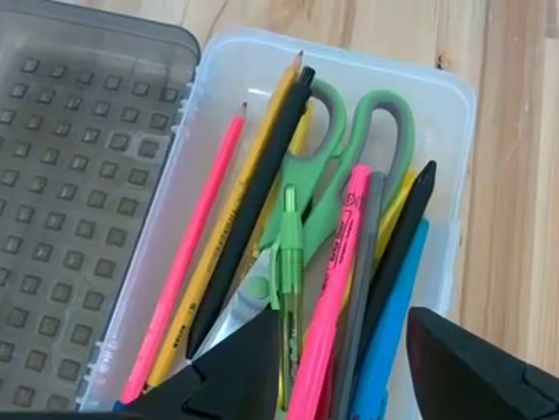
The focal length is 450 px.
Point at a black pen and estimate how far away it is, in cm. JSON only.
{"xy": [300, 91], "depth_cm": 21.2}
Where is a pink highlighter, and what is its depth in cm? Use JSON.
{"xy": [309, 399], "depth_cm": 17.6}
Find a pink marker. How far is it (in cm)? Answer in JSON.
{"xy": [153, 339], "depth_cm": 20.1}
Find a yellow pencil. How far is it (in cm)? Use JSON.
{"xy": [187, 308], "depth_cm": 20.5}
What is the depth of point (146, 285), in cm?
20.5
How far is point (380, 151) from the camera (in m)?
0.238
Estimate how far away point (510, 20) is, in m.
0.261
